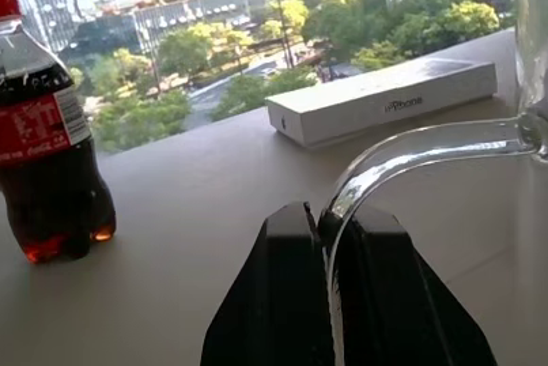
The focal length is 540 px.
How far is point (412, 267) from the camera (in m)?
0.072
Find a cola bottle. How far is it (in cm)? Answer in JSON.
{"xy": [31, 129], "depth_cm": 29.5}
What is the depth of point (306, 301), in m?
0.067
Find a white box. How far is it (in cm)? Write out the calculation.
Location: (316, 116)
Endpoints: (274, 126), (494, 70)
Size in pixels = √((494 − 274)² + (126 − 70)²) = 227 px
True size ≈ 19.5 cm
Depth = focal length × true size ÷ size in pixels = 540 × 19.5 ÷ 227 = 46.4 cm
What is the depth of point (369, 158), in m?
0.092
